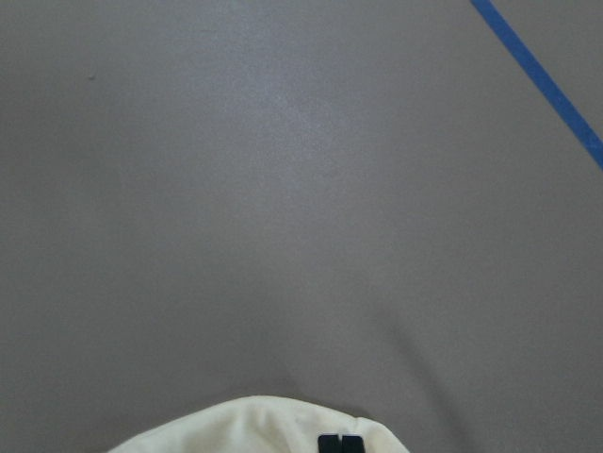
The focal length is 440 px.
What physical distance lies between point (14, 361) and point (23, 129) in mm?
124

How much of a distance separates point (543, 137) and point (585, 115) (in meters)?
0.03

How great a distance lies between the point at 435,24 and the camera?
25.3cm

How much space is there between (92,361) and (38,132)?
129 millimetres

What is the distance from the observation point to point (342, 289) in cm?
21.8

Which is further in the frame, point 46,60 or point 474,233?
point 46,60

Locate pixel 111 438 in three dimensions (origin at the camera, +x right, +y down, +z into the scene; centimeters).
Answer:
(-8.9, 9.9, 20.3)

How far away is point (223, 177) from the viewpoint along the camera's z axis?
233 millimetres

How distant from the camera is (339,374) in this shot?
0.684 ft

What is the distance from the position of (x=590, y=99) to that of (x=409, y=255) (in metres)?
0.14

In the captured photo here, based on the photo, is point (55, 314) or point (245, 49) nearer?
point (55, 314)

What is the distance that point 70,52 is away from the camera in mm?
252

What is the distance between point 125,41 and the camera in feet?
0.83

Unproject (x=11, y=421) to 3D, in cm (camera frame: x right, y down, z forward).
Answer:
(-13.8, 9.3, 20.5)

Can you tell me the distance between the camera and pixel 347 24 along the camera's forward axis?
9.99 inches

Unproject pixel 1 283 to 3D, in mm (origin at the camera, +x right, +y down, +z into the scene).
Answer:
(-153, 30, 220)

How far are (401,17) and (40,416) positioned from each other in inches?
11.16

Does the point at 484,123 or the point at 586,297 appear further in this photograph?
the point at 484,123

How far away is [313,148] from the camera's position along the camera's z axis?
23.6 centimetres

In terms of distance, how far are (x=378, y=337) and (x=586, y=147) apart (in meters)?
0.15

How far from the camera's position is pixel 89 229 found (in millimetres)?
227
